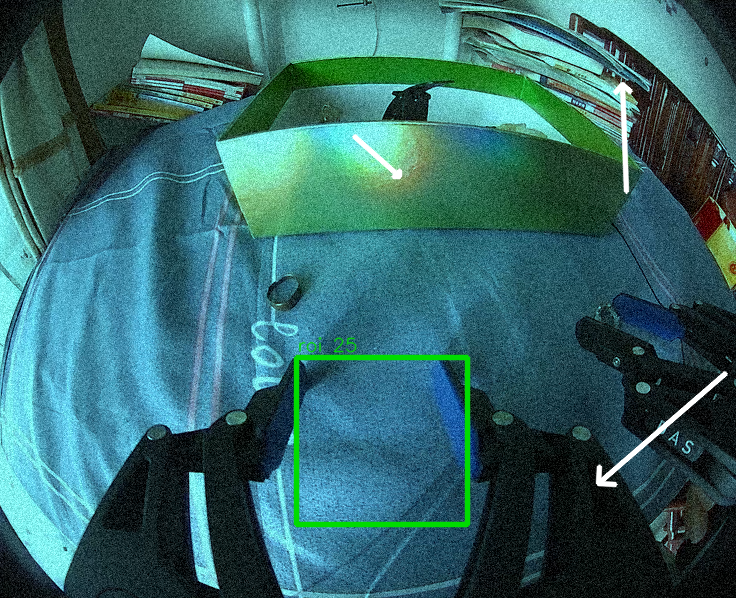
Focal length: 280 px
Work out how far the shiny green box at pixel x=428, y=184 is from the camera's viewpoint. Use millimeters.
143 millimeters

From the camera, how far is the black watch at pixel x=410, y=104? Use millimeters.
146 millimeters

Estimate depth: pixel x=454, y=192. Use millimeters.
147 millimeters

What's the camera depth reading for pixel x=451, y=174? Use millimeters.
137 millimeters

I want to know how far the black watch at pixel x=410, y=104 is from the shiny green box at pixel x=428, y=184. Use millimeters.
59 millimeters

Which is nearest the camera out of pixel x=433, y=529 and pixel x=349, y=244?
pixel x=433, y=529

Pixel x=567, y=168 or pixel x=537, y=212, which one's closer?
pixel x=567, y=168

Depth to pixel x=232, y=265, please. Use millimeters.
162 millimeters

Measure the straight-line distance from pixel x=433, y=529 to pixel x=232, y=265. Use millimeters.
179 millimeters

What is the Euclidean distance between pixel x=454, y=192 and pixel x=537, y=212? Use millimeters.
65 millimeters

